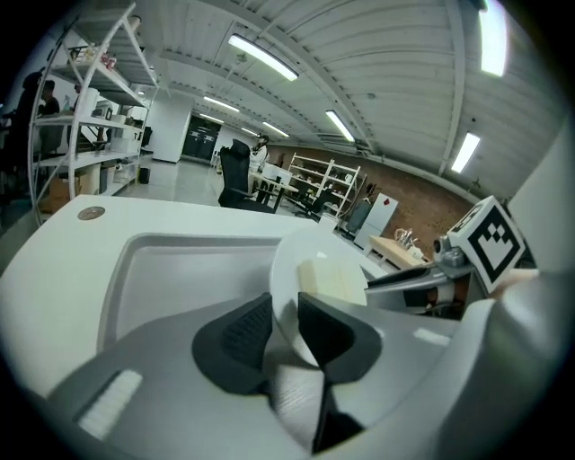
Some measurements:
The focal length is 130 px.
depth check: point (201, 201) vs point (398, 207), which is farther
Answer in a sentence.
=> Point (398, 207) is deeper.
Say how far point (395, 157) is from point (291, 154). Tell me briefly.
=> 355 cm
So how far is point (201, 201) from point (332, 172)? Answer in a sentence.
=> It comes to 352 cm.
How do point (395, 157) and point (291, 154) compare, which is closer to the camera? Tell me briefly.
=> Going with point (395, 157).
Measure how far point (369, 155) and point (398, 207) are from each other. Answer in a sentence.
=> I get 158 cm.
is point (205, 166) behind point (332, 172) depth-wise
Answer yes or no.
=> Yes
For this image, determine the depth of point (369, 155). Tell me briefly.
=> Roughly 306 cm from the viewpoint.
